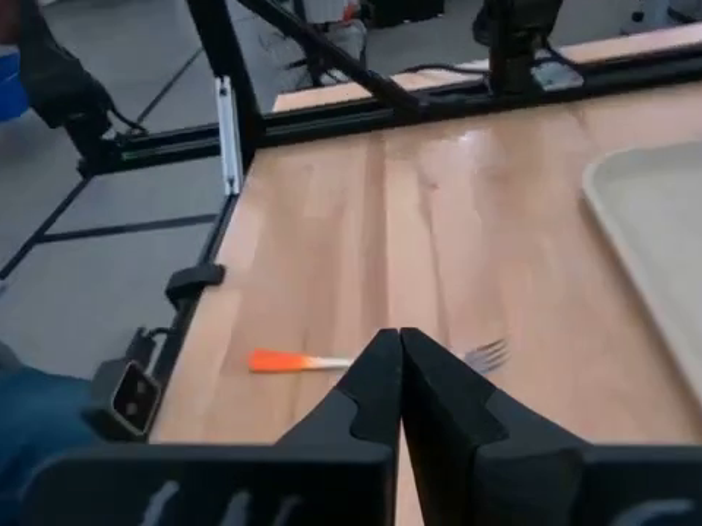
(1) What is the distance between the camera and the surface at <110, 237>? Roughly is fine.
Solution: 217 cm
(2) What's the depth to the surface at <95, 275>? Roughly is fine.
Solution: 198 cm
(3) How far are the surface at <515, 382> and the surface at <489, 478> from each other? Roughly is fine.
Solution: 29 cm
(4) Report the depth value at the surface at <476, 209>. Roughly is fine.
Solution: 47 cm
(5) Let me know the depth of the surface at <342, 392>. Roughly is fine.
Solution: 7 cm
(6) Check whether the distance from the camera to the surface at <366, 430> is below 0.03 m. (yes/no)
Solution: no
